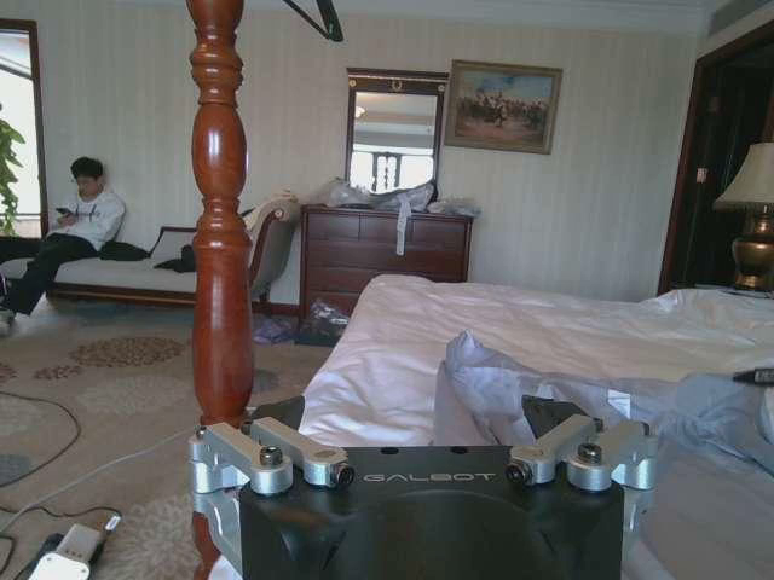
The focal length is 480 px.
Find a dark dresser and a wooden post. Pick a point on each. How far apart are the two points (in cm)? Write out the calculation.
Dark dresser: pixel (347, 244), depth ~ 329.7 cm
Wooden post: pixel (219, 150), depth ~ 69.7 cm
Difference across the image ~ 14.7 cm
Depth difference = 329.7 - 69.7 = 260.0 cm
Straight-line distance = sqrt(difference across the image**2 + depth difference**2) = sqrt(14.7**2 + 260.0**2) = 260.4 cm
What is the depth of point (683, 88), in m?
3.510
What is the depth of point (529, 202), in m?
3.699
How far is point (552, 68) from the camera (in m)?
3.513
